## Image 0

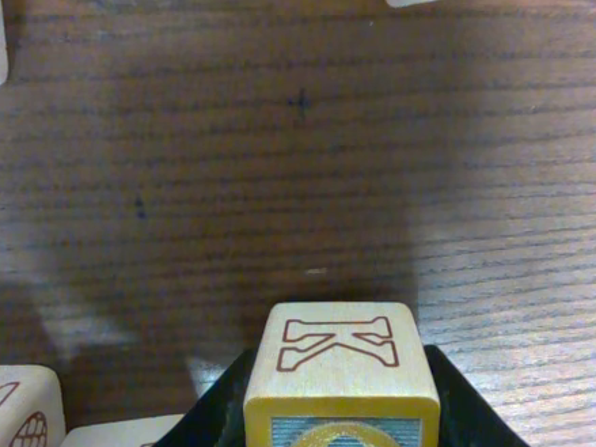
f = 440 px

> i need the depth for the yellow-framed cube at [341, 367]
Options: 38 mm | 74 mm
74 mm
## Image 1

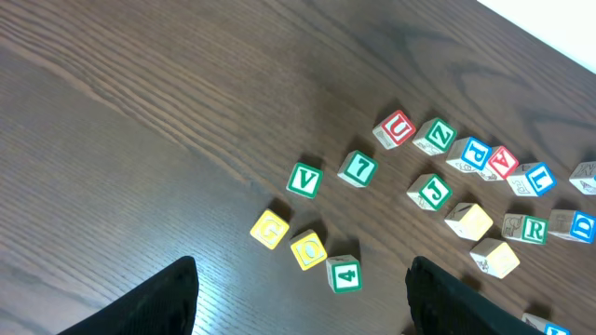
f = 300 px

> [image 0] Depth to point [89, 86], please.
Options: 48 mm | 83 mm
83 mm
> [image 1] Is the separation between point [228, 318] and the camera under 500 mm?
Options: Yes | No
Yes
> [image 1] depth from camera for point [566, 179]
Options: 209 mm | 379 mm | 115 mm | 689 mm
379 mm
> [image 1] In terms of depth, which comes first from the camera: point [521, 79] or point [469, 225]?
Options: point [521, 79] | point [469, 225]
point [469, 225]
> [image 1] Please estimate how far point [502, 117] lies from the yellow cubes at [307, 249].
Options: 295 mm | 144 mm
295 mm
